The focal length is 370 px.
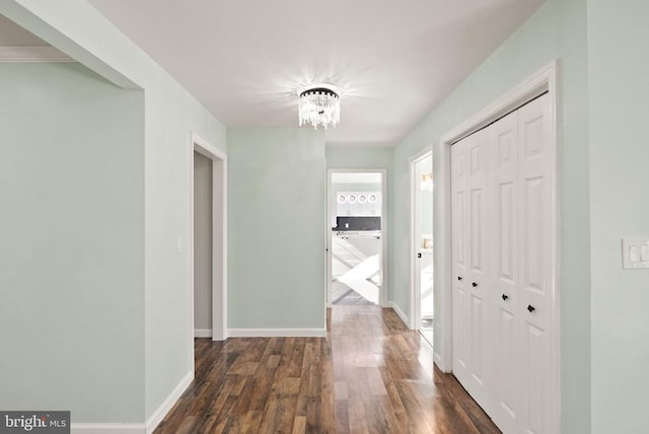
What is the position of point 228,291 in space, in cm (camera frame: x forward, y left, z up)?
(439, 115, -89)

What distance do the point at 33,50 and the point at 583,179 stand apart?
3.14 meters

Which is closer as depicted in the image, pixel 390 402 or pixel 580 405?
pixel 580 405

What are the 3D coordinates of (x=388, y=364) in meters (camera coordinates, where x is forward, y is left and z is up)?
(3.50, -0.61, -1.41)

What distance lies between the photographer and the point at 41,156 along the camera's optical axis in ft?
7.69

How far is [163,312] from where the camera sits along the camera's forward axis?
8.67 feet

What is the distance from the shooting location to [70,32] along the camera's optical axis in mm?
1711

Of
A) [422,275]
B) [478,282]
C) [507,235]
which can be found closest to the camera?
[507,235]

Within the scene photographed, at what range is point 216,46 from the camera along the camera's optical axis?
2.29m

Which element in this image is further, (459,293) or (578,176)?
(459,293)

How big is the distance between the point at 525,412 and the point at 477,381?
2.22ft

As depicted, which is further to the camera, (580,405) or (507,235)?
(507,235)

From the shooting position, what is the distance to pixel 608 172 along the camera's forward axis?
1532mm

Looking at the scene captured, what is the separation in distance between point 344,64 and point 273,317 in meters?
3.02

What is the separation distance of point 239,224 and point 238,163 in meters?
0.73

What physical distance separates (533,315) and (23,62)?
3444 mm

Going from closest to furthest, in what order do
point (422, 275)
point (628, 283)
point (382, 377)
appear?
point (628, 283) → point (382, 377) → point (422, 275)

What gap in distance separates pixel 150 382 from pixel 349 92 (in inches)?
104

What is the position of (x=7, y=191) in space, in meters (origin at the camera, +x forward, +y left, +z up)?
(2.33, 2.01, 0.16)

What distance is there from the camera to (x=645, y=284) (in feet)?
5.05

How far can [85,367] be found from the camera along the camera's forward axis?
7.61 feet

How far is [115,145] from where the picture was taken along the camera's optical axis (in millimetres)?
2346

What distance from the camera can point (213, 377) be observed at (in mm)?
3258
